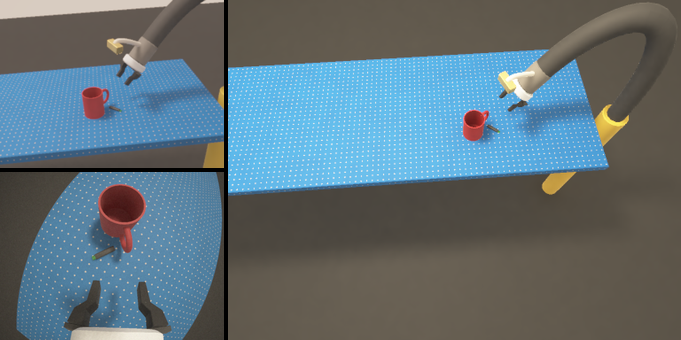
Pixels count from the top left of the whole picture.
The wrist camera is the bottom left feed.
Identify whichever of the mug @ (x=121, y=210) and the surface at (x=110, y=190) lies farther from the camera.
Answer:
the mug @ (x=121, y=210)
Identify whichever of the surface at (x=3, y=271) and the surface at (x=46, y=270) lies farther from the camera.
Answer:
the surface at (x=3, y=271)
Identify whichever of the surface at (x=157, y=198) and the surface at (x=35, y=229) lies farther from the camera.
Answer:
the surface at (x=35, y=229)
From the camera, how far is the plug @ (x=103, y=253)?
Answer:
about 20.9 cm
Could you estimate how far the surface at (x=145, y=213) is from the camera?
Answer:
about 22.5 cm
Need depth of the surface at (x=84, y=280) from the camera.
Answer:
about 21.3 cm
